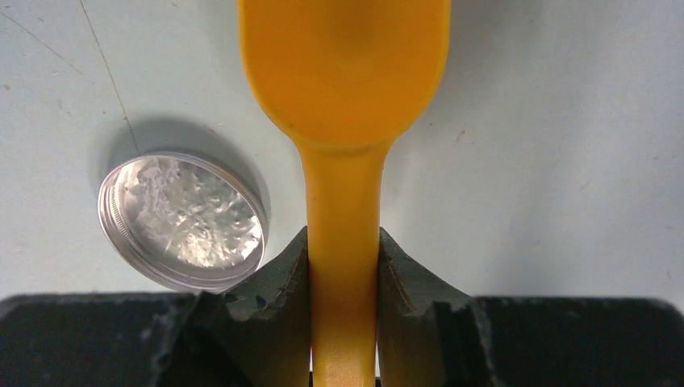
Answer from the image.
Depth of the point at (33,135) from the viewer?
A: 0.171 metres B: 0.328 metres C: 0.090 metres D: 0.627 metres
A
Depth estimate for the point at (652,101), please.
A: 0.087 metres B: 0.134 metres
B
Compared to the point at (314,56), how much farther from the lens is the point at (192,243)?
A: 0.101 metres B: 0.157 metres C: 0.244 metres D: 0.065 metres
A
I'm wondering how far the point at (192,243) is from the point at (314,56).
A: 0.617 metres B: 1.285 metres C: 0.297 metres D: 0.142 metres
D
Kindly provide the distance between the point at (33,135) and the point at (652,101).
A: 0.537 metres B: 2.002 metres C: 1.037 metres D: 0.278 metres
D
